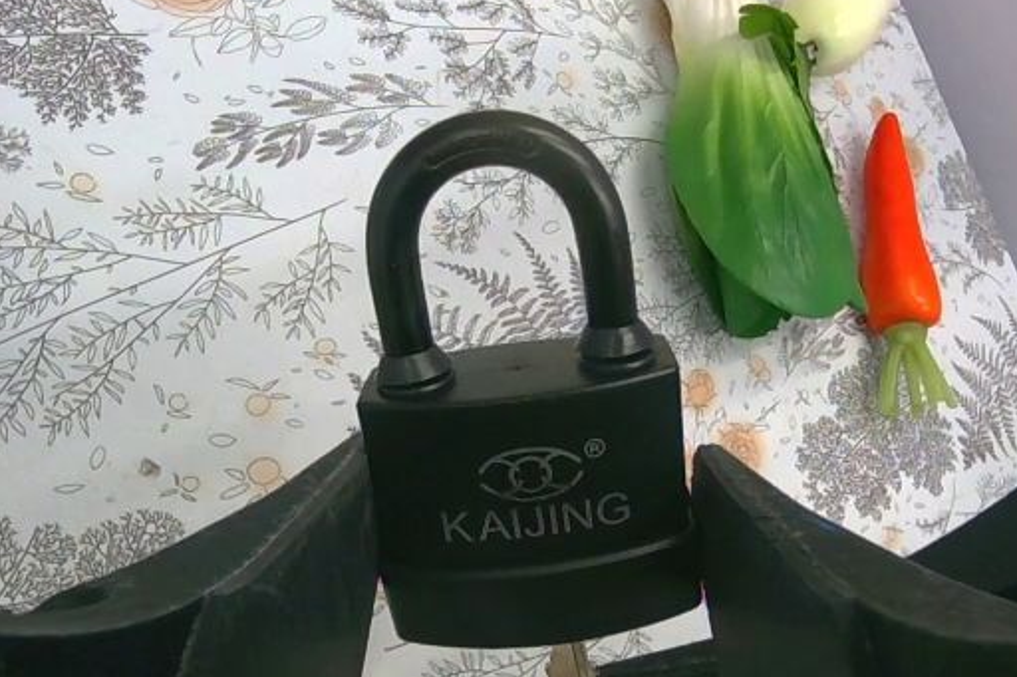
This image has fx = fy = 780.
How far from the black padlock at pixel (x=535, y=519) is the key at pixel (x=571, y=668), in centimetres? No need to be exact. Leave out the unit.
5
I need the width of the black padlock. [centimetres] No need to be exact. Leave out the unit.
5
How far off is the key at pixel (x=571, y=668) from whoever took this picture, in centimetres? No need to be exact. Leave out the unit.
16
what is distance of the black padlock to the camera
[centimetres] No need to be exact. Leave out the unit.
13
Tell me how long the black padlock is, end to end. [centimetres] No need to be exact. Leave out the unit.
9
